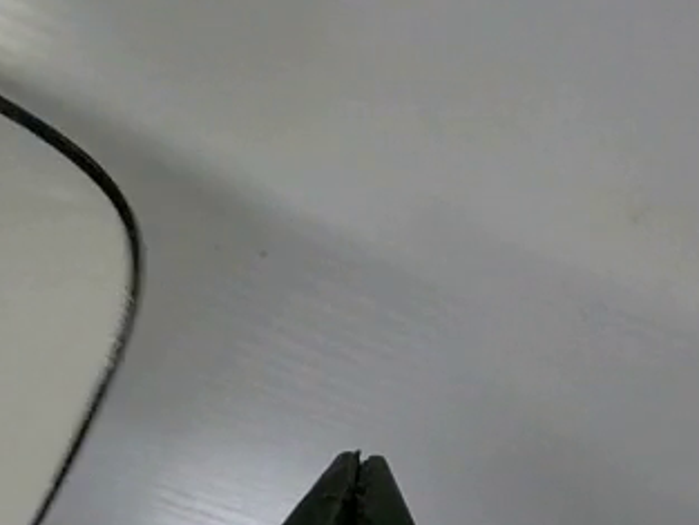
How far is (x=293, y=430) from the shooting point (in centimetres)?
30.8

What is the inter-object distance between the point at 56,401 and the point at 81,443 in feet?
0.055

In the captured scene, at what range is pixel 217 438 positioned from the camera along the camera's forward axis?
30.3cm

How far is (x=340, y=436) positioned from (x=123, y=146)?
122 mm

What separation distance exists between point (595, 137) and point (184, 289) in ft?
0.500

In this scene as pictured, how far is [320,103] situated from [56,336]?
11.4 cm

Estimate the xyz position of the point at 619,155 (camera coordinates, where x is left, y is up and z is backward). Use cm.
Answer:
(-9.7, 3.8, -31.6)

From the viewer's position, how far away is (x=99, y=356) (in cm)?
29.2

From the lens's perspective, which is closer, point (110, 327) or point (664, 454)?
point (110, 327)

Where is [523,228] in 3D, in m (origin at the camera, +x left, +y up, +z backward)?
(-0.062, 0.012, -0.313)

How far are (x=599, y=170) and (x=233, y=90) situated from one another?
0.430ft

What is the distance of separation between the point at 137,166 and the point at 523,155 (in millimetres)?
130

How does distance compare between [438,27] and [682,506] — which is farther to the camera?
[682,506]

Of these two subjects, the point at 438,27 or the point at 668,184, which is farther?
the point at 668,184

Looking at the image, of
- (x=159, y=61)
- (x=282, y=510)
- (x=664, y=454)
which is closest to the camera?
(x=159, y=61)

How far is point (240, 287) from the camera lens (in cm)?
29.8

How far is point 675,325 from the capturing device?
330 mm

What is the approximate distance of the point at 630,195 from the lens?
0.319 meters

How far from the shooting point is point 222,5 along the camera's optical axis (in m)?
0.285

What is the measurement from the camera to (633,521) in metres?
0.339

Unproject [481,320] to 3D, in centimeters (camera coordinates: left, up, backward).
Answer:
(-4.8, -2.1, -31.5)

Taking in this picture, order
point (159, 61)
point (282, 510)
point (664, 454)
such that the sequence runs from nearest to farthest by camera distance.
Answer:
point (159, 61) < point (282, 510) < point (664, 454)

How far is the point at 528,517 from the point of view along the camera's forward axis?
0.330 metres
